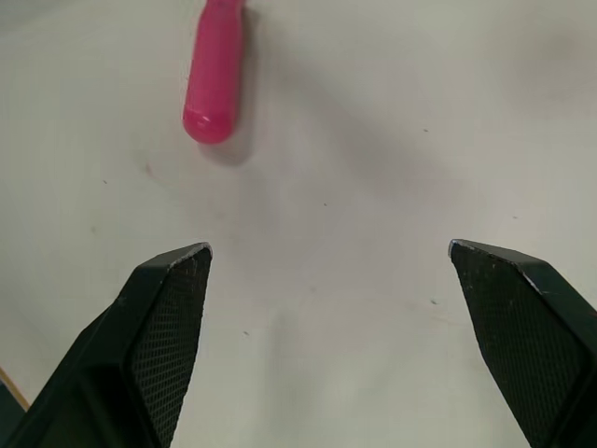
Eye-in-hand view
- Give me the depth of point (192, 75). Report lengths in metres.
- Around 0.147m.
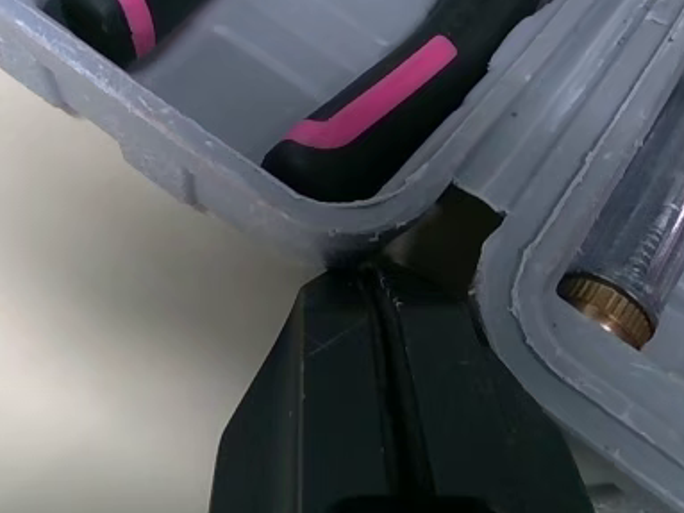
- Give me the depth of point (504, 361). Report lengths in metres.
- Around 0.074m.
